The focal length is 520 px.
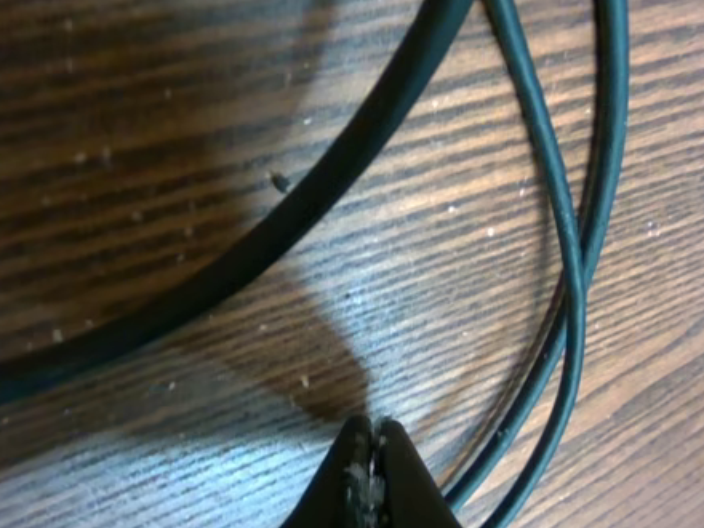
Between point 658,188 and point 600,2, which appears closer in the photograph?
point 600,2

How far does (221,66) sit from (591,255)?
79 millimetres

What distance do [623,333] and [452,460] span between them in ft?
0.167

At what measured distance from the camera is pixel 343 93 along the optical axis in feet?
0.245

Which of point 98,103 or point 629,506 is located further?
point 629,506

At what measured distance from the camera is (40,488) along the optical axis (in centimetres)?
8.3

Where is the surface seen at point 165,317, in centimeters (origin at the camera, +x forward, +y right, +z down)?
(7.9, -2.8, 0.8)

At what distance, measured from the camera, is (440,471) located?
11.7cm

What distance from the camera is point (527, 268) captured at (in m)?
0.101

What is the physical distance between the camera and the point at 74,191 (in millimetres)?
68

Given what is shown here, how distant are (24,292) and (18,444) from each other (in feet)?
0.083

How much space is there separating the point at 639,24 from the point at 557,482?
11.2cm

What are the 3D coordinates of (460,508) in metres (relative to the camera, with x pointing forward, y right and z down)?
(0.120, 0.025, 0.057)

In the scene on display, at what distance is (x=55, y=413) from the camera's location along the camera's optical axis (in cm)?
8.0

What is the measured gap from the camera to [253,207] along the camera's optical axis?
0.252 feet

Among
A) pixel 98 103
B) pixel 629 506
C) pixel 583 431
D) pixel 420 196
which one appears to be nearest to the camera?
pixel 98 103

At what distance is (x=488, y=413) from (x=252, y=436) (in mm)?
53

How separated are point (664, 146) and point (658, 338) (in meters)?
0.052

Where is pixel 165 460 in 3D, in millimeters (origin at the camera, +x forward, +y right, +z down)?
(89, -31, 33)

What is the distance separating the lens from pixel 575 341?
0.109m

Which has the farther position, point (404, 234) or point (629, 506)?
point (629, 506)

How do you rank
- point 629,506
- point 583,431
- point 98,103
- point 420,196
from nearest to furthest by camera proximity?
point 98,103 < point 420,196 < point 583,431 < point 629,506

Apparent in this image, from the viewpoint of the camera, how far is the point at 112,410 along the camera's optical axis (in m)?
0.083
